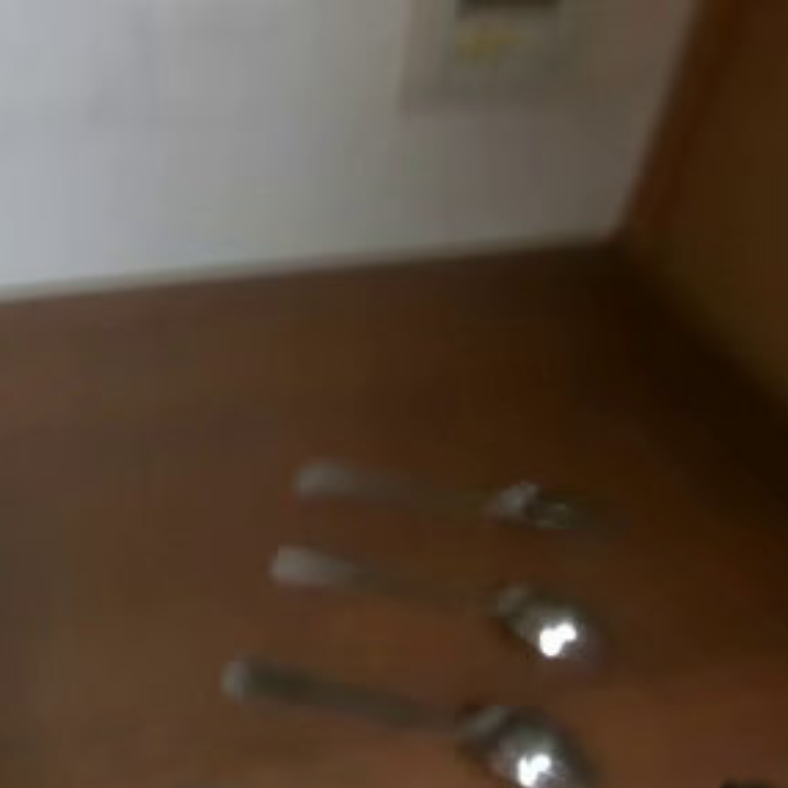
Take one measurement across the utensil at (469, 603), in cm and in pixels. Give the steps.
Actual size ≈ 18.0 cm
Opposite edges: (278, 549), (593, 638)
Apparent size = √((593 − 278)² + (638 − 549)²) = 327 px
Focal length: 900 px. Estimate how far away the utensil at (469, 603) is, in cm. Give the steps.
Distance from the camera = focal length × actual size / apparent size = 900 × 18.0 / 327 = 49.5 cm
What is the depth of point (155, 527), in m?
0.52
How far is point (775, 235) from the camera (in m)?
0.65
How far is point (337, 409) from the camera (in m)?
0.60
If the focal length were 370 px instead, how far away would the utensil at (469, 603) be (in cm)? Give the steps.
Distance from the camera = focal length × actual size / apparent size = 370 × 18.0 / 327 = 20.4 cm
